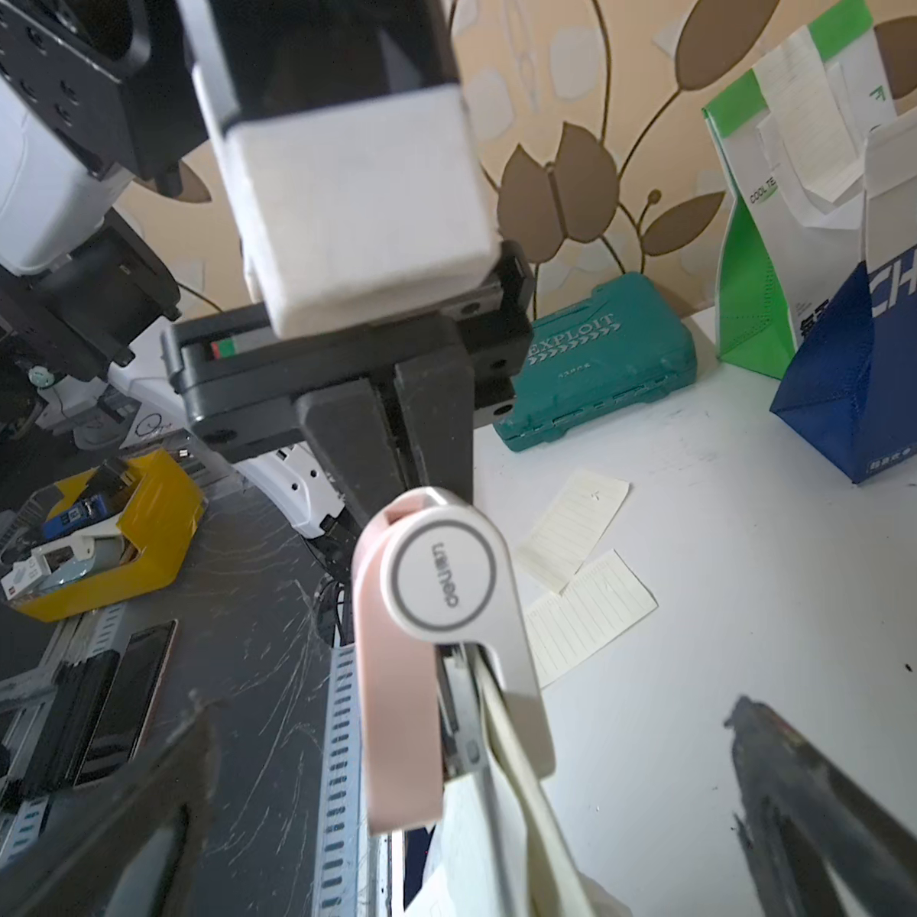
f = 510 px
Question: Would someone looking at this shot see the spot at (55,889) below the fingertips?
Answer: yes

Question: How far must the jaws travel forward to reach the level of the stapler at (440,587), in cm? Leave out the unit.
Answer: 2.8

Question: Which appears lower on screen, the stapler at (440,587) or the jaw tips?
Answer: the jaw tips

